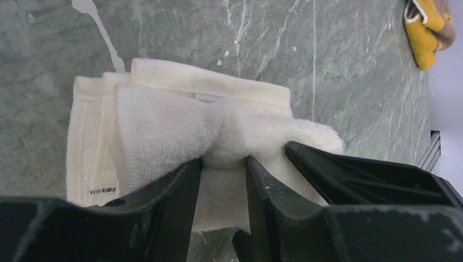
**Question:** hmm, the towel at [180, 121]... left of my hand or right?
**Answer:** left

